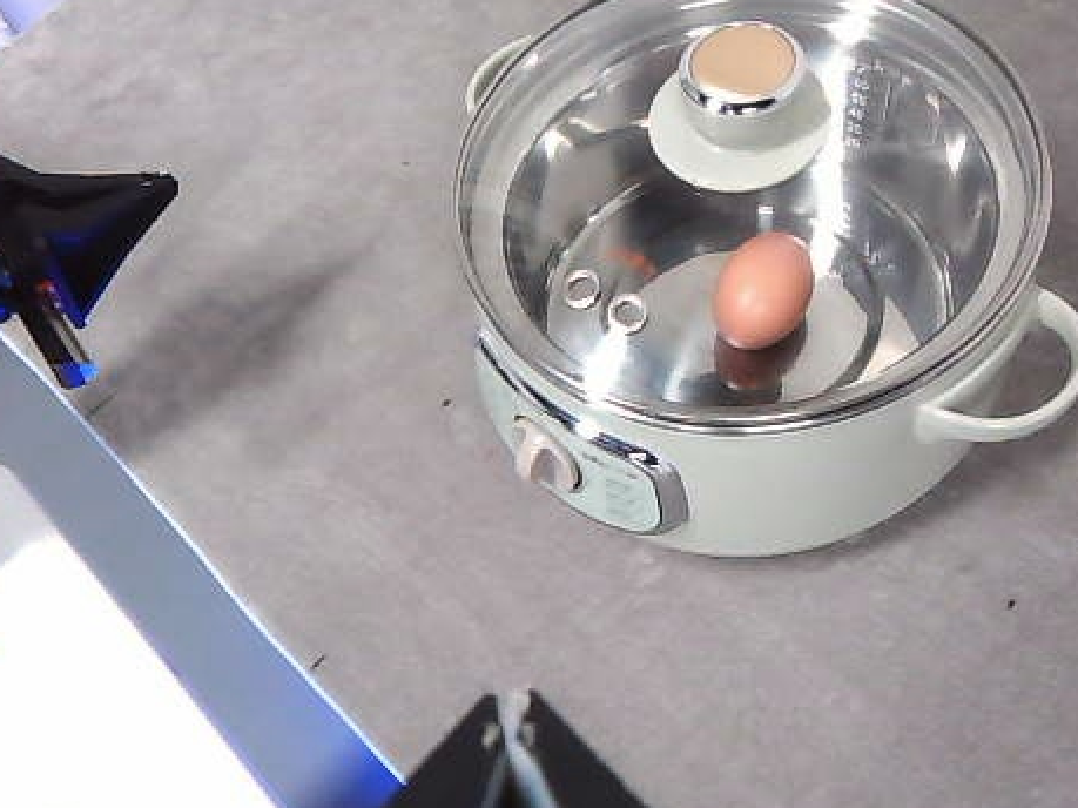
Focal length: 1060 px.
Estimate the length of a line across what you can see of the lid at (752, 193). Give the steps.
True size: about 24.0 cm
Edges: (456, 193), (1048, 193)
Size in the image = 1048 - 456 = 592 px
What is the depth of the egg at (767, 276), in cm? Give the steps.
True size: about 5.5 cm
Edges: (743, 349), (782, 233)
Size in the image = sqrt((782 - 743)^2 + (349 - 233)^2) = 122 px
Distance = focal length * true size / size in the image = 1060 * 5.5 / 122 = 47.8 cm
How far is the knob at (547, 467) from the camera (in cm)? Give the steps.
True size: about 3.6 cm
Edges: (512, 431), (570, 490)
Size in the image = sqrt((570 - 512)^2 + (490 - 431)^2) = 83 px
Distance = focal length * true size / size in the image = 1060 * 3.6 / 83 = 46.0 cm
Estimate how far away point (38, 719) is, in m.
0.533
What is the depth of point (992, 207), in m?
0.432
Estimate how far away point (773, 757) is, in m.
0.473
